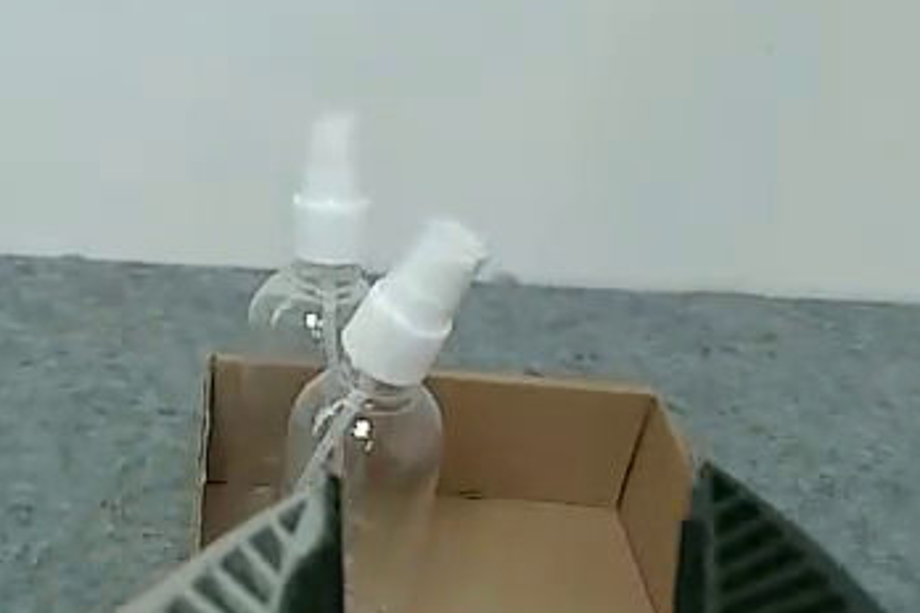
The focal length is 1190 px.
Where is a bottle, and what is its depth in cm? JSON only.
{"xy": [366, 421], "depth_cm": 30.5}
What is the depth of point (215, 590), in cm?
10.8
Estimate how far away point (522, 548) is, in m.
0.41
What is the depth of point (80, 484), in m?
0.40
